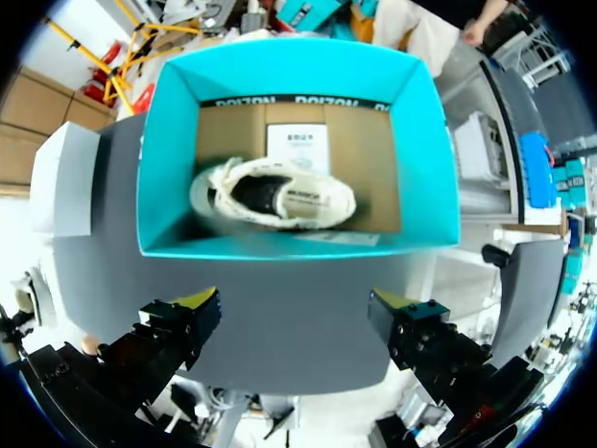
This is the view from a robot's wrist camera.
What's the distance from my viewpoint to the point at (259, 125) (cm)?
Answer:
34.1
what depth is the point at (139, 187) at
I need it in cm.
Answer:
18.9
Checking: how far is the point at (306, 188) from the point at (259, 125) (cm)?
Answer:
15.6
If you stretched a string from the point at (419, 318) straight to the point at (330, 125), how long would it be (cm)?
Answer:
35.3
